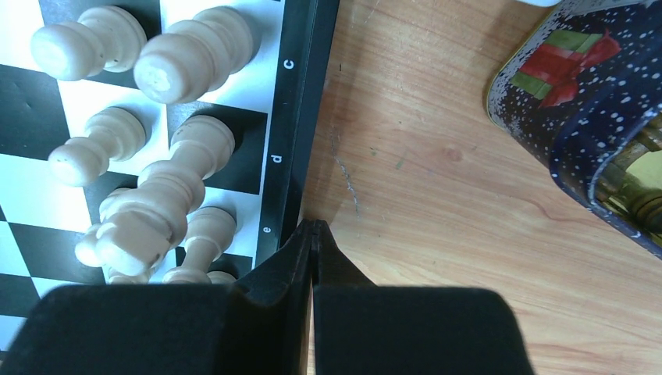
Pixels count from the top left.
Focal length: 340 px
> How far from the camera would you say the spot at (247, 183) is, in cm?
11.9 cm.
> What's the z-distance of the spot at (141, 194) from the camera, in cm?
7.1 cm.
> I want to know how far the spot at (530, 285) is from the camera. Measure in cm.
17.3 cm.
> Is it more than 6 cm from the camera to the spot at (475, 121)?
Yes.
